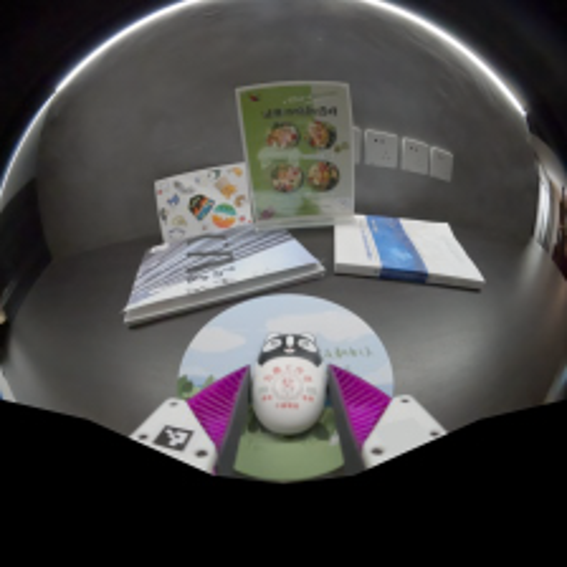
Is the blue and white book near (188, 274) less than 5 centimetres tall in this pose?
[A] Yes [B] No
[A]
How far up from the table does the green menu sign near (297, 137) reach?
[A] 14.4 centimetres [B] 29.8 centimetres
[B]
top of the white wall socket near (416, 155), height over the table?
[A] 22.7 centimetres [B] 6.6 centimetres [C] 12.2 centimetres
[A]
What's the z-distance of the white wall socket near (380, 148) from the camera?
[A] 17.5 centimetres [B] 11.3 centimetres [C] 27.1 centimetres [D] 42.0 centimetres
[D]
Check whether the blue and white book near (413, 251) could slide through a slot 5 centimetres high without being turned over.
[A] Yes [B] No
[A]
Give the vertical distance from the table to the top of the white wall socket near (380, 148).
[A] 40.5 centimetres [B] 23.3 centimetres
[B]
